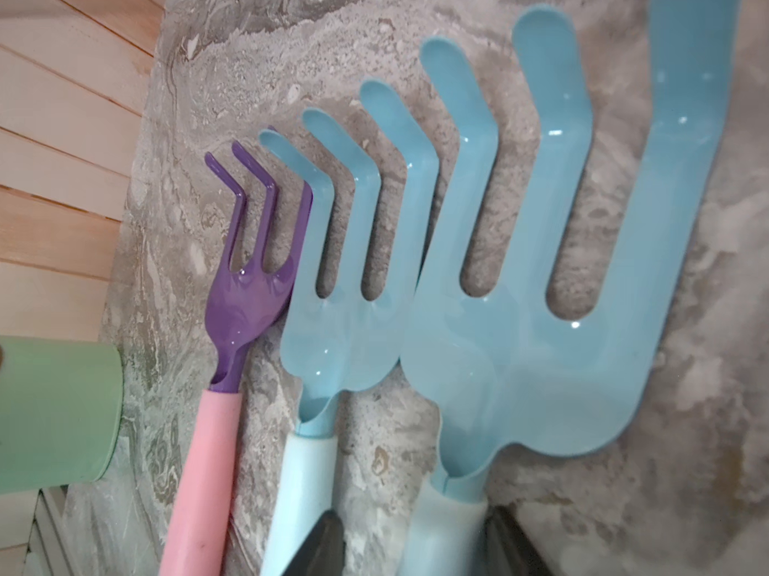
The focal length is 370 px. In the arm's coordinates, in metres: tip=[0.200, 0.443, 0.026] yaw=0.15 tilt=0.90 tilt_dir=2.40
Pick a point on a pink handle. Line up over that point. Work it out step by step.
Pink handle: at (199, 518)
Spot straight below the gripper: (420, 531)
Offset right in the picture ≈ -0.121 m
Offset up in the picture ≈ -0.019 m (measured parallel to the ground, though from here the point appears above the landing spot)
Picture right, in the arm's axes = (cos(yaw), sin(yaw)) = (cos(0.15), sin(0.15)) = (0.989, 0.149)
Picture up, in the arm's axes = (-sin(yaw), cos(yaw)) = (-0.149, 0.989)
Move = offset right × picture right + offset up × picture up = -0.121 × (0.989, 0.149) + (-0.019) × (-0.149, 0.989) = (-0.117, -0.037) m
New position = tip + move = (0.200, 0.443) + (-0.117, -0.037) = (0.083, 0.406) m
Distance to move = √((-0.117)² + (-0.037)²) = 0.123 m
Lined up before moving (within 0.02 m)? 0.123 ≥ 0.02, so no
